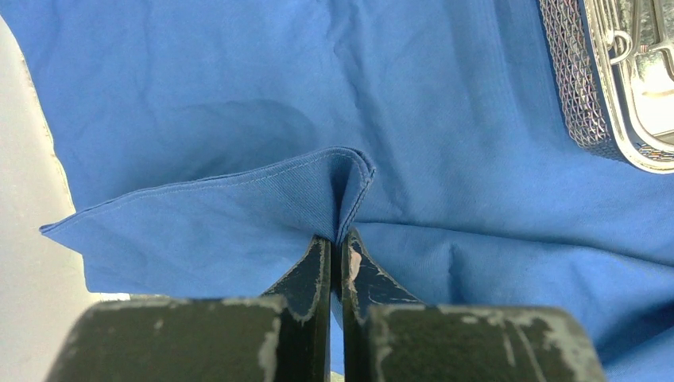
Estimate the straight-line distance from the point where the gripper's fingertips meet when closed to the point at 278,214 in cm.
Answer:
3.0

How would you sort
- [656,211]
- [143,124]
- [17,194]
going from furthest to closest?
[17,194], [143,124], [656,211]

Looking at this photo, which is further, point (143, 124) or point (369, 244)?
point (143, 124)

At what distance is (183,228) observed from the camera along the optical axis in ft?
0.65

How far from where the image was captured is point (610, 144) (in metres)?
0.19

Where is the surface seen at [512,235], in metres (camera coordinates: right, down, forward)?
(0.131, 0.034, 0.263)

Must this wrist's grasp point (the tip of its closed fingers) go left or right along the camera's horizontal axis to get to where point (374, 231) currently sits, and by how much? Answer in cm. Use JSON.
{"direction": "right", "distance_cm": 2.8}

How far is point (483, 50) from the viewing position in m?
0.25

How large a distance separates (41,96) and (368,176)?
1.161ft

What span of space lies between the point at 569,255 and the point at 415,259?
10.9 cm

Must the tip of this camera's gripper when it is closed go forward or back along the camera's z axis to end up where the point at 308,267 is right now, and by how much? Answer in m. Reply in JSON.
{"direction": "back", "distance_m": 0.052}

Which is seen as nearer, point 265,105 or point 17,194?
point 265,105

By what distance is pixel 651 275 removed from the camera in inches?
9.81

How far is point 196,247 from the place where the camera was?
0.21 meters

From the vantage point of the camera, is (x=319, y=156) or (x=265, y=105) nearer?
(x=319, y=156)

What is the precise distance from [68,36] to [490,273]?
1.324 ft

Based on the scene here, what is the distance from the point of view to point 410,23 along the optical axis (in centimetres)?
25.6

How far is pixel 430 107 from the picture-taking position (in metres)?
0.26

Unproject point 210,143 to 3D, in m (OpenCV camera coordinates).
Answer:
(-0.113, -0.041, 0.293)

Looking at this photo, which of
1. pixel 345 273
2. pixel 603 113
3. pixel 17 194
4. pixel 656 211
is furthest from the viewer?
pixel 17 194

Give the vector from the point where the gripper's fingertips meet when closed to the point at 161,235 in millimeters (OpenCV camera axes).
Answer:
(-109, 8, 60)

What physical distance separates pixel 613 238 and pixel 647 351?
79 millimetres

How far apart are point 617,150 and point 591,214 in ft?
0.26

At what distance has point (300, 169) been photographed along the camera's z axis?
13.4 centimetres

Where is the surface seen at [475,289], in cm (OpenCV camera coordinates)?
(9.5, 6.9, 24.5)

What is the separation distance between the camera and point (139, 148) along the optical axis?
305mm

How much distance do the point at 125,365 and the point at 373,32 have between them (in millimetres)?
272
